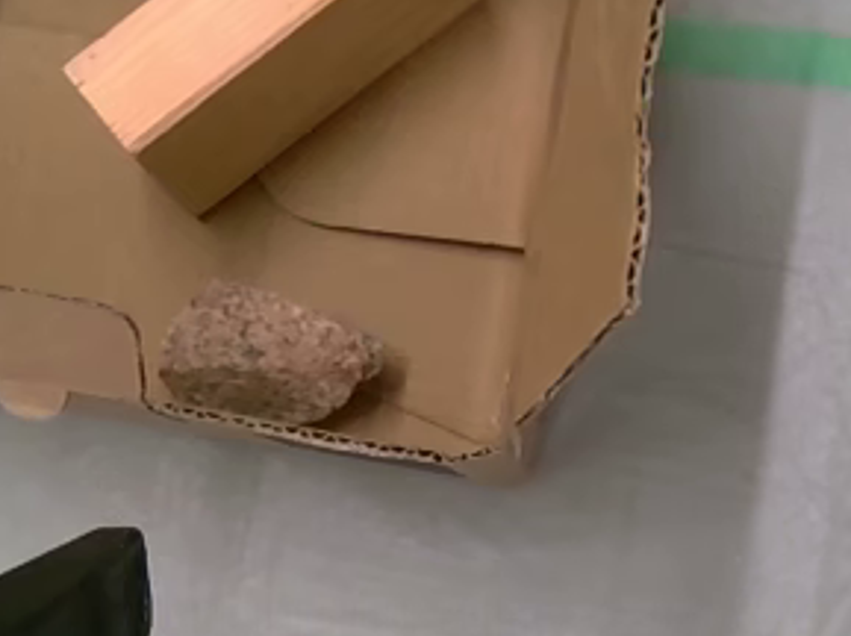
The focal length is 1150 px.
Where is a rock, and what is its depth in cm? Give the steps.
Pixel: (269, 354)
Edge pixels: (163, 336), (379, 379)
Apparent size = √((379 - 163)² + (379 - 336)²) = 220 px
Real size ≈ 7.0 cm
Distance = focal length · real size / apparent size = 1150 · 7.0 / 220 = 36.6 cm
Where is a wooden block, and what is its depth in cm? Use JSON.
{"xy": [281, 16], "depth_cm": 33.1}
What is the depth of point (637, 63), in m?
0.20
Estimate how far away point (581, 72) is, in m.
0.24
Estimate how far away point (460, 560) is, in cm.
36.4
